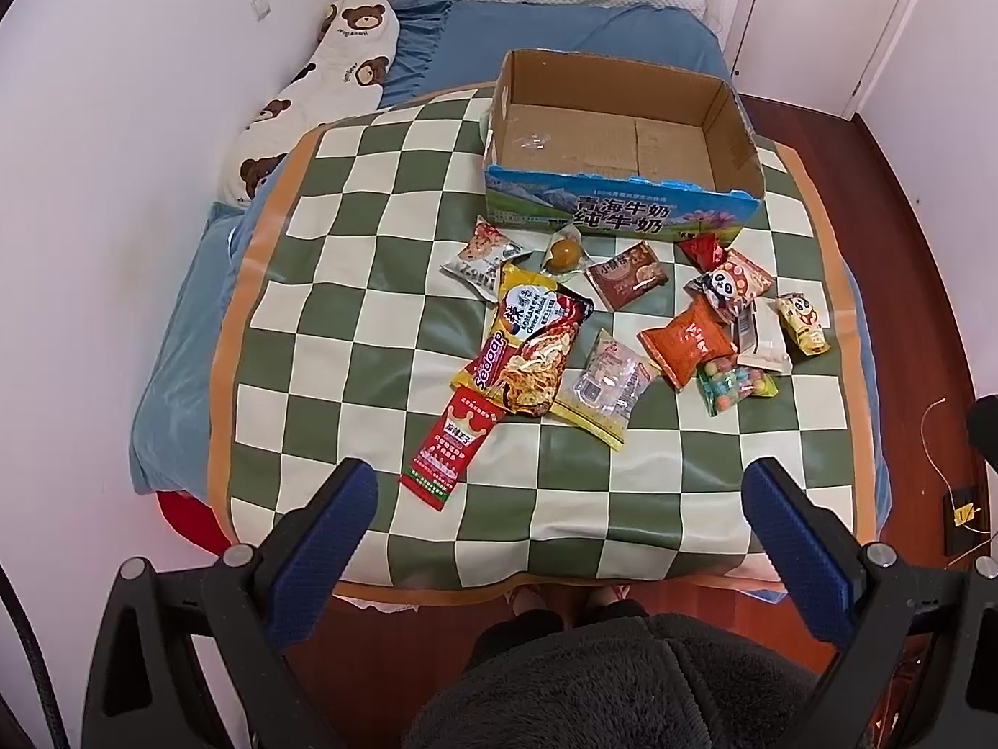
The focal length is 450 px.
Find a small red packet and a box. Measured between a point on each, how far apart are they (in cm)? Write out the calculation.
Small red packet: at (432, 473), depth ≈ 44.2 cm
Box: at (609, 145), depth ≈ 63.7 cm
Offset across the image ≈ 48.3 cm
Depth offset = 63.7 - 44.2 = 19.5 cm
Straight-line distance = √(offset across the image² + depth offset²) = √(48.3² + 19.5²) = 52.1 cm
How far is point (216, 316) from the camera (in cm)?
72.8
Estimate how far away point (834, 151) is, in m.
1.909
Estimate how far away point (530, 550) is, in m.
0.431
